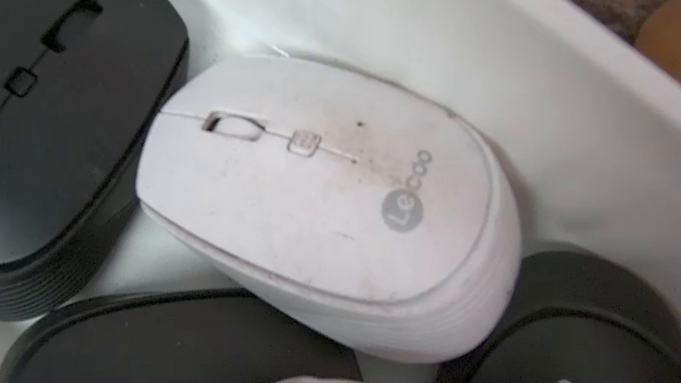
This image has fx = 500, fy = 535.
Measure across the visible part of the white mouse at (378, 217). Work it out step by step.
Real size ≈ 9.6 cm
Edge pixels: (161, 109), (513, 285)
Size in the image = √((513 - 161)² + (285 - 109)²) = 394 px
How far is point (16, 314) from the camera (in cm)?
13.4
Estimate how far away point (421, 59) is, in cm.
11.5
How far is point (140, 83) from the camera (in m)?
0.128
